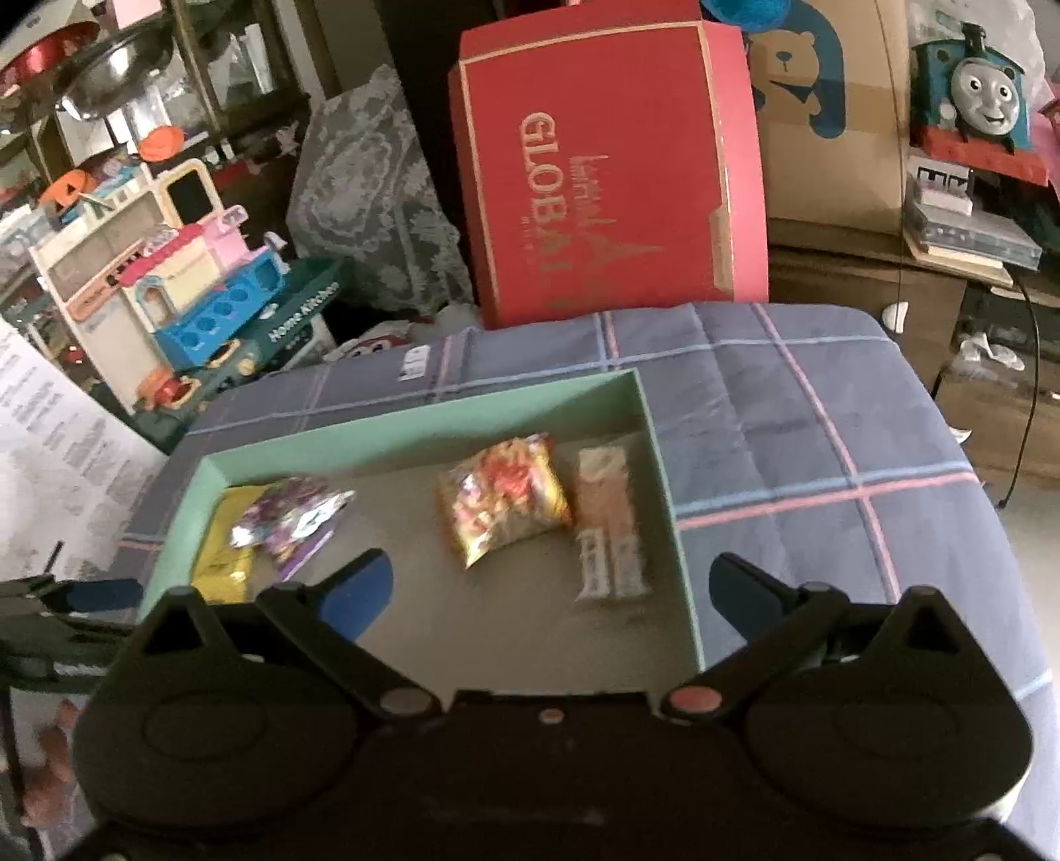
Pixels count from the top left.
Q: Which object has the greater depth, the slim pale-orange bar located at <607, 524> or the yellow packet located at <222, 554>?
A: the yellow packet
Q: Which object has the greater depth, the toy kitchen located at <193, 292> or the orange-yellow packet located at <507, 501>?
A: the toy kitchen
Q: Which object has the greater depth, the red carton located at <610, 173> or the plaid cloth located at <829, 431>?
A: the red carton
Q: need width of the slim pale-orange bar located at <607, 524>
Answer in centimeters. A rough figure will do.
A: roughly 3cm
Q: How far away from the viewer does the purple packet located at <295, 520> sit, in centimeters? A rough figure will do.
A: roughly 31cm
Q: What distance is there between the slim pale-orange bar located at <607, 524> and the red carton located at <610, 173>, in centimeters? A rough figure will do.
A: roughly 38cm
